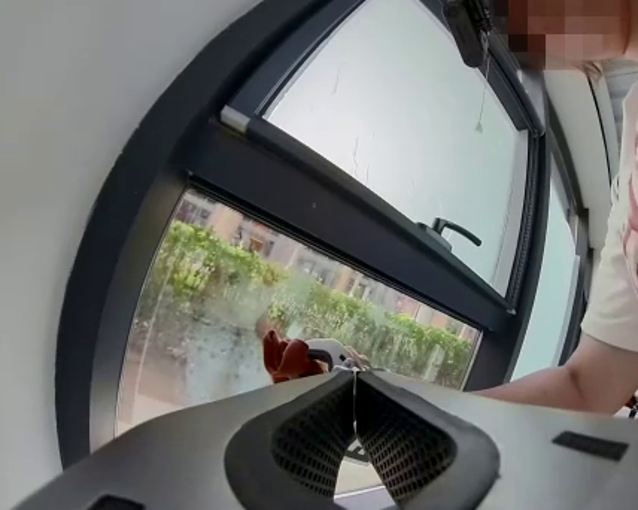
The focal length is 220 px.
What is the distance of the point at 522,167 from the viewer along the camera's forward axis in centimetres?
60.8

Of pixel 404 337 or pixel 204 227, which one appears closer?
pixel 204 227

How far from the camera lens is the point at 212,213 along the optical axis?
0.326 metres

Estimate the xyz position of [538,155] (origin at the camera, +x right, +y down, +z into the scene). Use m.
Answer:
(0.834, -0.399, 0.590)

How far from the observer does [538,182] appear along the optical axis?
0.571 metres

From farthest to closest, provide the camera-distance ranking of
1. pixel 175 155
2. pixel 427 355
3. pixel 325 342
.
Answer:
pixel 427 355 > pixel 325 342 > pixel 175 155

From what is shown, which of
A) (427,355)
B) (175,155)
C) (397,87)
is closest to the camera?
(175,155)

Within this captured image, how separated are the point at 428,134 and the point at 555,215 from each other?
1200 millimetres

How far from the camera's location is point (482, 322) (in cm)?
47.9

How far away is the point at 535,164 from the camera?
1.900 feet

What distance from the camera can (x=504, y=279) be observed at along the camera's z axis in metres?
0.554

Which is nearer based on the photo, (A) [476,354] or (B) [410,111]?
(B) [410,111]

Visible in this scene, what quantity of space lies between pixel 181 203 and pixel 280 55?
23.7 centimetres

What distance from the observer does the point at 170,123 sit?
0.578 feet

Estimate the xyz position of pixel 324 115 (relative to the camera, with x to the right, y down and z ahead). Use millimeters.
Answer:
(4, -235, 347)

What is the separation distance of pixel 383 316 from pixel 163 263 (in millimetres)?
415

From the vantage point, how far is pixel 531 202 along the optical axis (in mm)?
561

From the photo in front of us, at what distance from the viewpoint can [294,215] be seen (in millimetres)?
276

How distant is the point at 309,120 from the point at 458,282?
424 millimetres

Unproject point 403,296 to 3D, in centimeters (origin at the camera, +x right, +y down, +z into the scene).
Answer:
(18.4, 9.1, 46.7)

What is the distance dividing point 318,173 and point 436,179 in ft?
1.049

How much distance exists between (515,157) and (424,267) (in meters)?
0.743

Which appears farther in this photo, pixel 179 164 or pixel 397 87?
pixel 397 87
